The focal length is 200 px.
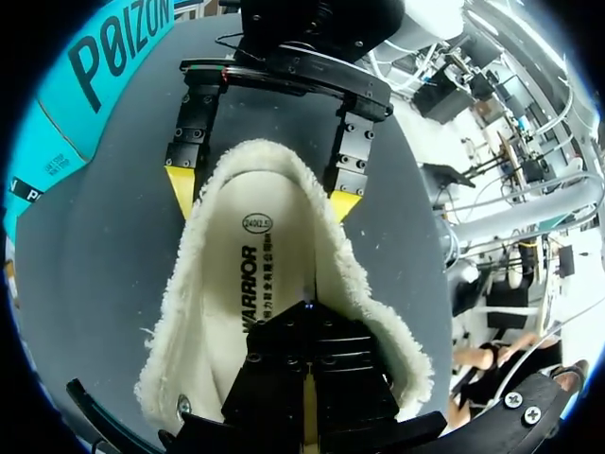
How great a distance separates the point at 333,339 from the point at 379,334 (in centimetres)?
2.0

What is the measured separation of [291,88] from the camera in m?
0.102

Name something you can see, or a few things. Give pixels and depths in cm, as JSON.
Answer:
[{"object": "insole", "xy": [260, 274], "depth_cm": 10.9}]

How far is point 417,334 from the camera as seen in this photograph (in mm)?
169

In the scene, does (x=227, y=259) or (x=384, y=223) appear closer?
(x=227, y=259)

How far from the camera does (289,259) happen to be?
112 millimetres

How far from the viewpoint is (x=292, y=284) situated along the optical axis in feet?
0.364

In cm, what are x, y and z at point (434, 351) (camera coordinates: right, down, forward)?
(15.1, 14.3, 17.4)

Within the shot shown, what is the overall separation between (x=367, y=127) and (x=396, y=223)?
0.105 m

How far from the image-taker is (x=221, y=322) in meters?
0.095

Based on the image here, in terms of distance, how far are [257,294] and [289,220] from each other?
0.150 ft

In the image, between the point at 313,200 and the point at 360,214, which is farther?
the point at 360,214

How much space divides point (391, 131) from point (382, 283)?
7.41 inches

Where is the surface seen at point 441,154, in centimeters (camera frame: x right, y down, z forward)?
(133.8, -78.3, 156.9)

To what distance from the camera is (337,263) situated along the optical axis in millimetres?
92

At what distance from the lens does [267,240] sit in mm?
111

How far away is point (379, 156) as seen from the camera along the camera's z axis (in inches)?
7.83

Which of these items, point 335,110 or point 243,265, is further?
point 335,110
